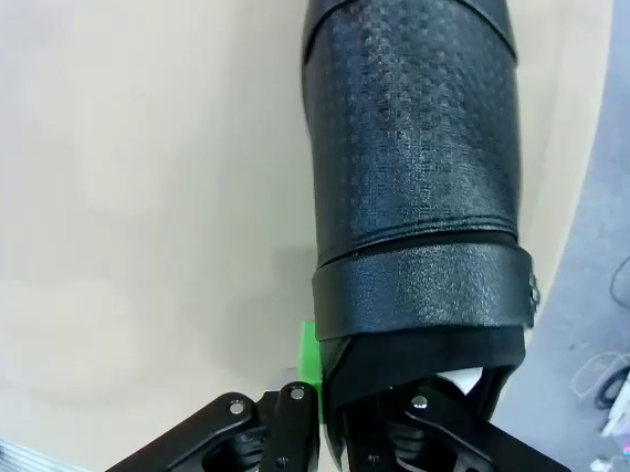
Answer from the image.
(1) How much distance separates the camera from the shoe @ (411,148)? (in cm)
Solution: 10.5 cm
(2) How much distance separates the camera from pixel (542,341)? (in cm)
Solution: 130.8 cm
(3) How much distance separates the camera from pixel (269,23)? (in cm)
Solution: 15.1 cm
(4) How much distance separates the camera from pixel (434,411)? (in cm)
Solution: 9.2 cm
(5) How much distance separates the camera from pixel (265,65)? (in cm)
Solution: 15.9 cm
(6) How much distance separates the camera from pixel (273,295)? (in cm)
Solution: 20.7 cm
